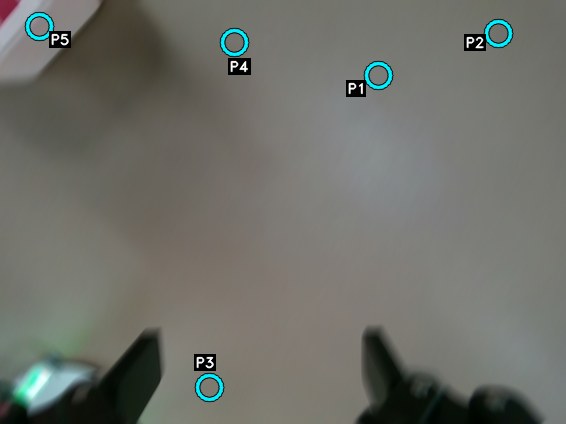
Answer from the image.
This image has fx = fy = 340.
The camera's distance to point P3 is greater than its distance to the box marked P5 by 29.7 centimeters.
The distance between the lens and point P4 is 43.6 centimeters.
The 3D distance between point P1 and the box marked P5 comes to 38.6 centimeters.
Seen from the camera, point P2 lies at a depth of 43.3 centimeters.
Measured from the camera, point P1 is 45.0 centimeters away.
